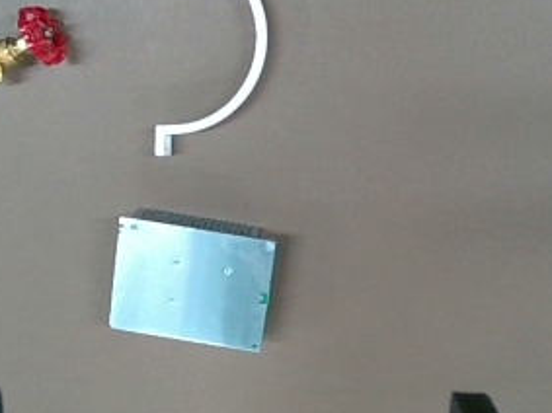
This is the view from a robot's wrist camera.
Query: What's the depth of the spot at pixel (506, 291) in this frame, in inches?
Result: Depth: 25.7in.
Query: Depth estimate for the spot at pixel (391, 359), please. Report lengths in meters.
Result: Maybe 0.674m.
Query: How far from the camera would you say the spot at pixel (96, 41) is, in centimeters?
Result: Close to 62.6cm.
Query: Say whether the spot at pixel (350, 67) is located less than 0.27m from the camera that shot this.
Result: No
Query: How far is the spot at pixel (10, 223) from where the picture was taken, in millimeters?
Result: 669mm, roughly.
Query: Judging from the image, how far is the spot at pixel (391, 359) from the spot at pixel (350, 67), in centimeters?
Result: It's about 25.8cm.
